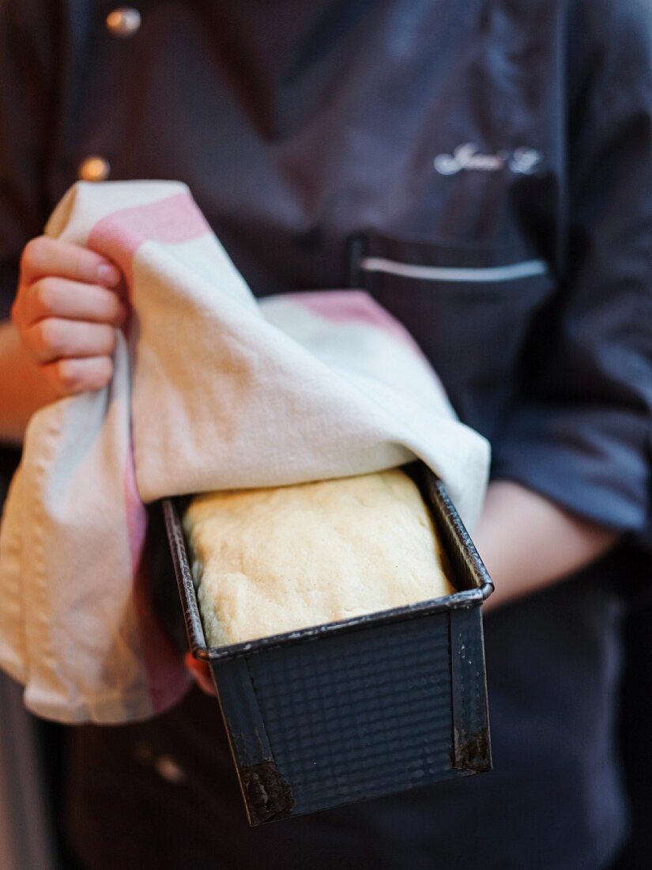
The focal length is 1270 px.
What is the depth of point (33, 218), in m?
0.774
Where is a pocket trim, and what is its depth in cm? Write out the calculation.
Pixel: (457, 272)
Endpoints: (361, 267), (547, 272)
Span in the image = √((547 − 361)² + (272 − 267)²) = 186 px
Actual span ≈ 11.1 cm
Distance = focal length × actual span ÷ span in the image = 1270 × 11.1 ÷ 186 = 75.8 cm
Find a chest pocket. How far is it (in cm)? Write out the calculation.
Pixel: (460, 312)
Endpoints: (363, 235), (521, 372)
Span in the image = √((521 − 363)² + (372 − 235)²) = 209 px
Actual span ≈ 12.6 cm
Distance = focal length × actual span ÷ span in the image = 1270 × 12.6 ÷ 209 = 76.6 cm
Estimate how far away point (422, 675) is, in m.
0.539
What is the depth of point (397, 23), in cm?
73.2
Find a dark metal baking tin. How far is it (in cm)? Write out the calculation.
Pixel: (356, 688)
Endpoints: (231, 738), (480, 641)
Span in the image = √((480 − 231)² + (738 − 641)²) = 267 px
Actual span ≈ 11.5 cm
Distance = focal length × actual span ÷ span in the image = 1270 × 11.5 ÷ 267 = 54.7 cm
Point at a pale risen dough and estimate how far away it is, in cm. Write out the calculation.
Pixel: (311, 554)
Endpoints: (194, 572), (434, 538)
Span in the image = √((434 − 194)² + (572 − 538)²) = 242 px
Actual span ≈ 10.8 cm
Distance = focal length × actual span ÷ span in the image = 1270 × 10.8 ÷ 242 = 56.7 cm
